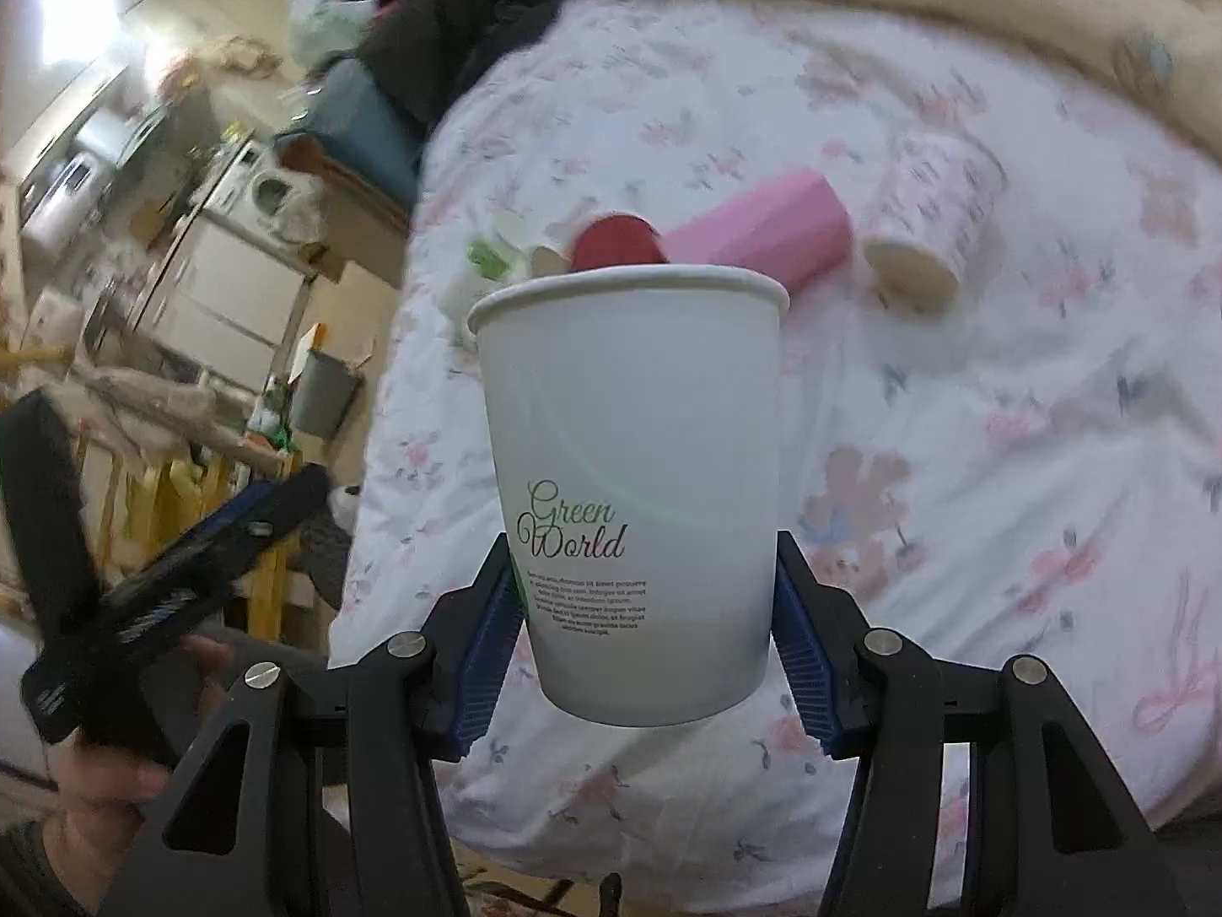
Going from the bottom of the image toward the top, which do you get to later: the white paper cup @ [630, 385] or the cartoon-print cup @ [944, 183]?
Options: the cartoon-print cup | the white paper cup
the cartoon-print cup
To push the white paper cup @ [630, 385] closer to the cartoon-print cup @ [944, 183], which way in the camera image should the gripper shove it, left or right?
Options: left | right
right
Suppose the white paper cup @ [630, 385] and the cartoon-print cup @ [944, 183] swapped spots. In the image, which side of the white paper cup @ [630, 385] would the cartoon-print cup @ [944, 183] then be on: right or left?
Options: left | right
left
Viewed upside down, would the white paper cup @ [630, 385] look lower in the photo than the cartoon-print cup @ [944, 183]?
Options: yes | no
no
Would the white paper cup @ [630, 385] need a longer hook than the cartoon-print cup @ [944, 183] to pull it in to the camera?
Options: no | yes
no
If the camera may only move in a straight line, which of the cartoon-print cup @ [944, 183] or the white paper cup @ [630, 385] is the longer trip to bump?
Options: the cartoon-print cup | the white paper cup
the cartoon-print cup
